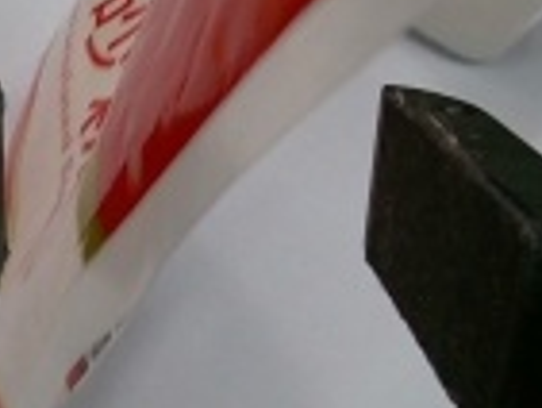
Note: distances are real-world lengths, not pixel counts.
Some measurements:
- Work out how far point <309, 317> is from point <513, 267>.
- Approximately 0.180 m
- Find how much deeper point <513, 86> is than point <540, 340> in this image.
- Approximately 0.252 m
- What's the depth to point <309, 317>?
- Approximately 0.258 m
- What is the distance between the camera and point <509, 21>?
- Approximately 0.305 m
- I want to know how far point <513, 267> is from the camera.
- Approximately 0.081 m
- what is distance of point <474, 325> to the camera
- Approximately 0.088 m
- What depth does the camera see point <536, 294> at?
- Approximately 0.080 m
